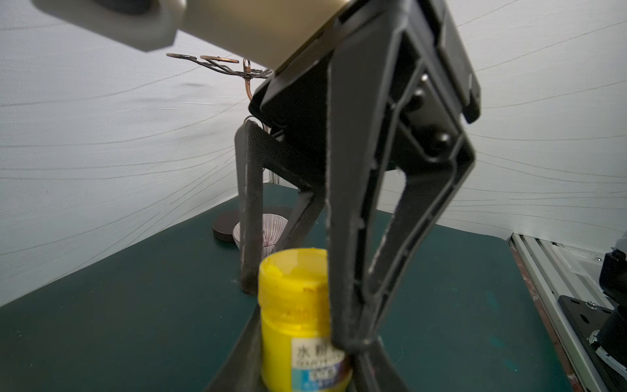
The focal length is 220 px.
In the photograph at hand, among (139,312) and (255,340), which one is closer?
(255,340)

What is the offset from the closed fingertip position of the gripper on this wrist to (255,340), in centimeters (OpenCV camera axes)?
(-2.0, 0.1, -1.5)

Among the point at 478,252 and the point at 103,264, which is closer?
the point at 103,264

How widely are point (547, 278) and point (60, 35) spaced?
906 mm

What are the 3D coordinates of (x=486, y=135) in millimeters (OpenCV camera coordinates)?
(401, -115, 499)

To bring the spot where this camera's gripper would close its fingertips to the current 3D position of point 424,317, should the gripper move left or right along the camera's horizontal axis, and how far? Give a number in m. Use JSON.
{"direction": "right", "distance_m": 0.167}

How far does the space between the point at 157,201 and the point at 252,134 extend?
511 millimetres

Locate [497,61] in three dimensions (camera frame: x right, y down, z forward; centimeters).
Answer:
(39.1, -25.1, 45.8)

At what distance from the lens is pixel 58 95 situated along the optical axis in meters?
0.343

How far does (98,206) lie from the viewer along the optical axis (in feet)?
1.344

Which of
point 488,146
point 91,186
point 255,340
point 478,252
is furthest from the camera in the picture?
point 488,146

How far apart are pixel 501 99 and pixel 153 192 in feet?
2.573

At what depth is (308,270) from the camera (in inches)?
3.01

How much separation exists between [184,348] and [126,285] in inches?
6.83

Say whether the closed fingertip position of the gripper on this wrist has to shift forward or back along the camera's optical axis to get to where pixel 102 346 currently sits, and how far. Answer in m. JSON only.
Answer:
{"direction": "forward", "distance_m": 0.181}

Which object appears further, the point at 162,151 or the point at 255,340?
the point at 162,151

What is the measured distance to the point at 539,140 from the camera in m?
0.463

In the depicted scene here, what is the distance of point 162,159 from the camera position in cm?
49.5

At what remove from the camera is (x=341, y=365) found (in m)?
0.069

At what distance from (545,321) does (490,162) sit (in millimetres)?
311

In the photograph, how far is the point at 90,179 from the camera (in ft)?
1.293

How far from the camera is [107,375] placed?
24.8cm

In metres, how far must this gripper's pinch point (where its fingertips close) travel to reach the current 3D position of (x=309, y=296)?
0.033

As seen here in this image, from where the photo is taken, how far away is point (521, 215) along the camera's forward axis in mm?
512

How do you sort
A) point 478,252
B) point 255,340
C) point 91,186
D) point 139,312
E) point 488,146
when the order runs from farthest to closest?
point 488,146 → point 478,252 → point 91,186 → point 139,312 → point 255,340

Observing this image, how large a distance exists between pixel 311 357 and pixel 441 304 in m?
0.366

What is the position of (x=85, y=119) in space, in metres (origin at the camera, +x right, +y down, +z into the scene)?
(-0.386, -0.112, 0.375)
